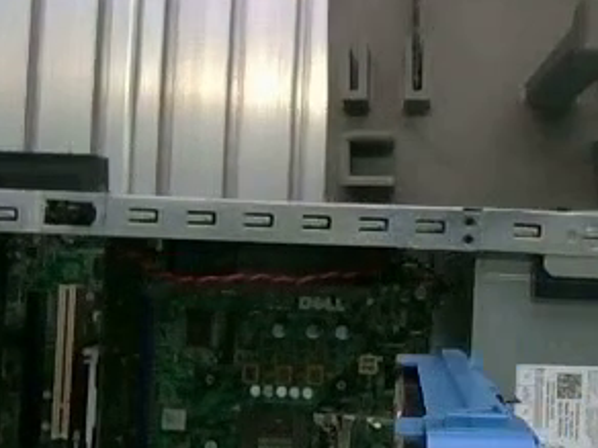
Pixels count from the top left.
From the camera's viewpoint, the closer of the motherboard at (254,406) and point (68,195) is point (68,195).
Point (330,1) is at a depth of 49.0 centimeters.
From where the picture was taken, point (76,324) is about 47.5 centimeters away.
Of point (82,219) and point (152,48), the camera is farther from point (152,48).
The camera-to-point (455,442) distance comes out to 12.9 centimeters.
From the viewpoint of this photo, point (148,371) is 47.1 centimeters away.
